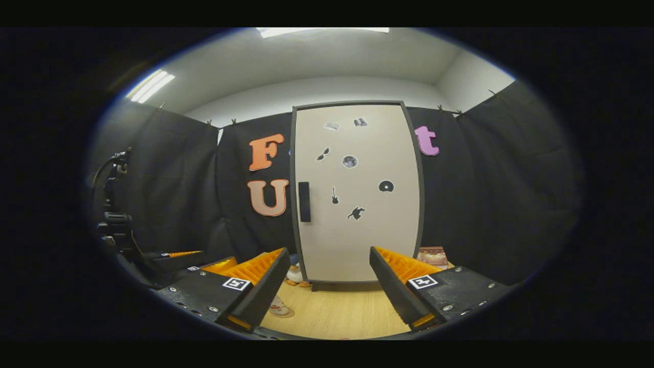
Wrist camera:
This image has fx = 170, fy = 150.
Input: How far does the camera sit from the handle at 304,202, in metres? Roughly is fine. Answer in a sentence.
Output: From the lens, the handle at 304,202 is about 0.54 metres away.
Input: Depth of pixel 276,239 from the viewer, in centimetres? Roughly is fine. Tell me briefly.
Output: The depth of pixel 276,239 is 111 centimetres.
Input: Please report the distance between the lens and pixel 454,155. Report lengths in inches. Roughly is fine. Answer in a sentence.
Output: From the viewpoint of this photo, pixel 454,155 is 36 inches away.
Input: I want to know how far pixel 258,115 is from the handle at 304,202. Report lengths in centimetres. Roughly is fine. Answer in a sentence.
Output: Measured in 3D, the distance from pixel 258,115 to the handle at 304,202 is 191 centimetres.
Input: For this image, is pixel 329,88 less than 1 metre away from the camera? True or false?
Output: false
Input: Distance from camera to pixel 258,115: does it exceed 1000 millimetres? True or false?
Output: true
